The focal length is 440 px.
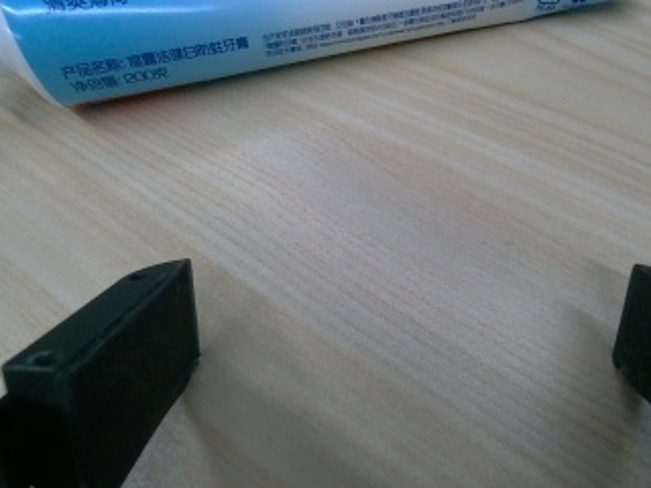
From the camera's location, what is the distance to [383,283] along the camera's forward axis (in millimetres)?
104

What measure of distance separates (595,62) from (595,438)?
0.11 m

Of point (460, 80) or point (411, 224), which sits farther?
point (460, 80)

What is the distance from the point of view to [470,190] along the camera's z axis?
114mm

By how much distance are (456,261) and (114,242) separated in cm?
8.4

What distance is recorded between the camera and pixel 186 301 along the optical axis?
8.0 centimetres

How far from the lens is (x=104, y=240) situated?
0.11 metres

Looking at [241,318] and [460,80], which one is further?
[460,80]

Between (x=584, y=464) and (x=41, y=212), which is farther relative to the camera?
(x=41, y=212)

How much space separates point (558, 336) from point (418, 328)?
31 millimetres

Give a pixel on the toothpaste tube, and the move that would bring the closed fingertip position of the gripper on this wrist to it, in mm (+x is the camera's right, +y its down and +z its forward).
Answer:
(267, 35), offset (-34, -63, 10)

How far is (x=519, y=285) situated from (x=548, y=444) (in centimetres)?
3.4

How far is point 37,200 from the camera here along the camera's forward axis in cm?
12.1

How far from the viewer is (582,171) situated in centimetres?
11.4

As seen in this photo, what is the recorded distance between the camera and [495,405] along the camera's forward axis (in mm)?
89

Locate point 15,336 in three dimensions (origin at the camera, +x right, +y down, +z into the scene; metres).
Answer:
(-0.069, 0.021, 0.104)

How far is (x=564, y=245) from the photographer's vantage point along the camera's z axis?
105 millimetres

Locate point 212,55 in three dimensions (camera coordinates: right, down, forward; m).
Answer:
(-0.030, -0.051, 0.122)
